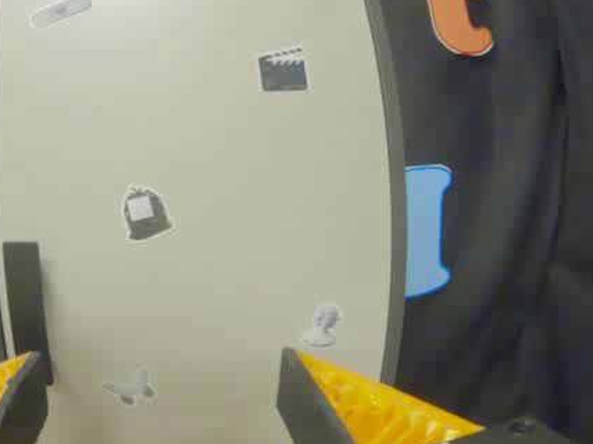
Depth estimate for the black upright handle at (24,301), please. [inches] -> Maybe 11.6 in.
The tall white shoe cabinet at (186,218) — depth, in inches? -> 13.8 in from the camera.
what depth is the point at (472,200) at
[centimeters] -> Around 93.3 cm.
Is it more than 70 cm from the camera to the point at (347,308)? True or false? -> False.
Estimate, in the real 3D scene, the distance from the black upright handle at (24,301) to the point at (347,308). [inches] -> About 10.7 in, straight-line.
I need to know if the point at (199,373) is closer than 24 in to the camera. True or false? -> True.
